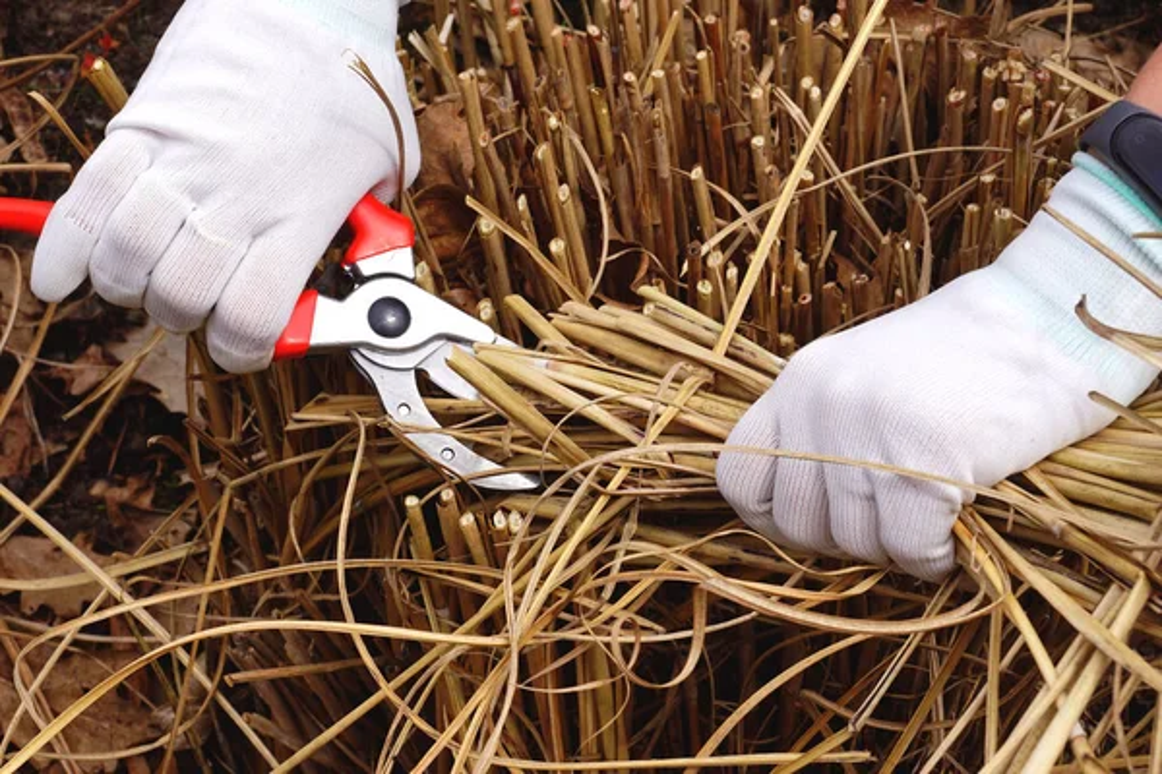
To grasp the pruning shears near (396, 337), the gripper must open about 6cm.
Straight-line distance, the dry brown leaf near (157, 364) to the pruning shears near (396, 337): 24cm.
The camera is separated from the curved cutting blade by 72cm.
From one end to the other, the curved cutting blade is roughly 7cm.
